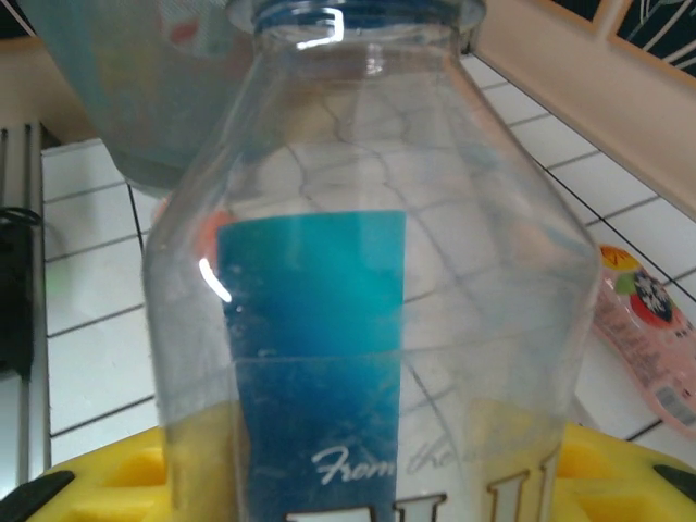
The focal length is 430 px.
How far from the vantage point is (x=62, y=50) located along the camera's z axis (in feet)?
1.310

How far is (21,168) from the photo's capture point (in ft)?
1.808

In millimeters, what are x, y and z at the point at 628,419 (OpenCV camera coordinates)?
(237, 130, 359)

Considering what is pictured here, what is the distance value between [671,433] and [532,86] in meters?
0.561

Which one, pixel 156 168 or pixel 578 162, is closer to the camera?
pixel 156 168

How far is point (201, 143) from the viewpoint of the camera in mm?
468

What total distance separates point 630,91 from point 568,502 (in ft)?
2.214

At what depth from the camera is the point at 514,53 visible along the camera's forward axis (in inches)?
28.56

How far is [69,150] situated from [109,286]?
0.262 meters

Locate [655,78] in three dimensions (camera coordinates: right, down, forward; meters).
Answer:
(0.386, -0.235, 0.535)

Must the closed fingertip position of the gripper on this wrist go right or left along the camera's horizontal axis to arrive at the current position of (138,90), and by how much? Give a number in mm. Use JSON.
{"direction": "left", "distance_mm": 203}

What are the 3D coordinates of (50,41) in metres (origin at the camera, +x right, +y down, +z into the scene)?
(-0.278, -0.209, 0.398)

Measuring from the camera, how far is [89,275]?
44.6 cm

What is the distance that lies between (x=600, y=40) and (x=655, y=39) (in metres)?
0.076

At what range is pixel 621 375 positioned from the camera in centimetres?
38.4

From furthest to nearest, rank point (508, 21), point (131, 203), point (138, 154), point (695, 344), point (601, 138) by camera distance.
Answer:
point (508, 21), point (601, 138), point (131, 203), point (138, 154), point (695, 344)

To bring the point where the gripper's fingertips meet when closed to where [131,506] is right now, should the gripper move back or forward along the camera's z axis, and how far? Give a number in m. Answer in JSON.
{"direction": "back", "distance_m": 0.036}

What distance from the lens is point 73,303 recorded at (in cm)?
42.5

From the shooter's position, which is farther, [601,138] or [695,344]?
[601,138]

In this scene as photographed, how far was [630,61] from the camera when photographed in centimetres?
55.6

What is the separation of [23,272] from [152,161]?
0.568ft

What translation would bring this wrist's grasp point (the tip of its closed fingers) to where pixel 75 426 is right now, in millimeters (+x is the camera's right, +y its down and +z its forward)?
(-226, 99, 257)

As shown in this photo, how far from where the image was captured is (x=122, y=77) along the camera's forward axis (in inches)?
15.74

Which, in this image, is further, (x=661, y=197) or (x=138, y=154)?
(x=661, y=197)

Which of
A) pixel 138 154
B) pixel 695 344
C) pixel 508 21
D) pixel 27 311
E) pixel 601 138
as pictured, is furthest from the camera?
pixel 508 21

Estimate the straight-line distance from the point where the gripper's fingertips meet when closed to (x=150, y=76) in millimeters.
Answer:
414

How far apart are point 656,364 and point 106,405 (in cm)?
45.7
